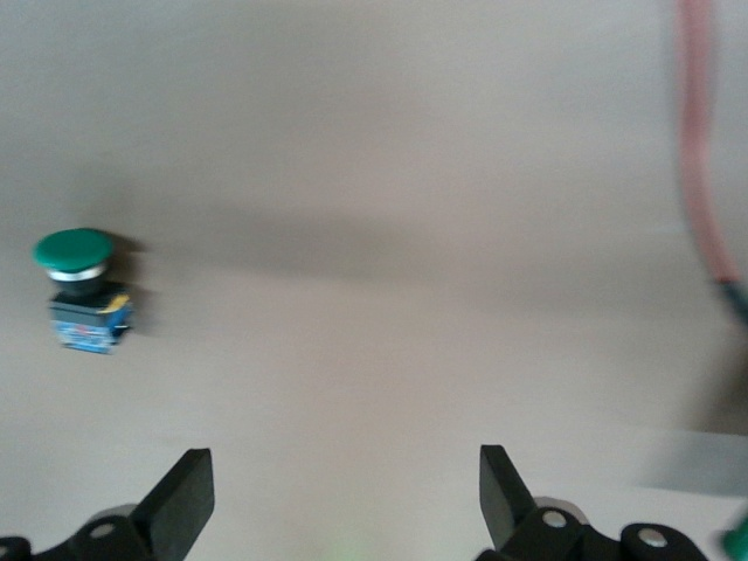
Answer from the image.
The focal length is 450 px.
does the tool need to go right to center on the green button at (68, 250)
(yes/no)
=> No
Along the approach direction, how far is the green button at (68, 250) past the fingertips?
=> Close to 111 millimetres.
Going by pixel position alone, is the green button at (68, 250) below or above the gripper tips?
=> In the photo, the green button at (68, 250) is above the gripper tips.
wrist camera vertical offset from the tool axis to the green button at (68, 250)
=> Estimate: 74 millimetres up.
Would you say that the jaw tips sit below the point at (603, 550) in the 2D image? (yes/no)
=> No.
